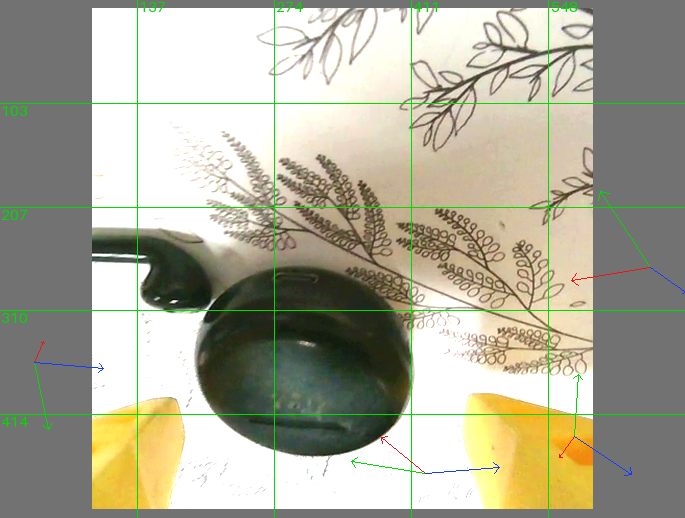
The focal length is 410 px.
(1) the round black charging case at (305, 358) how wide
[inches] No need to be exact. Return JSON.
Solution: {"value_in": 2}
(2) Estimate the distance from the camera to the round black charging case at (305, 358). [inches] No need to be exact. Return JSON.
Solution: {"value_in": 3}
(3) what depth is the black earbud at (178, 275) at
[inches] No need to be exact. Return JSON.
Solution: {"value_in": 4}
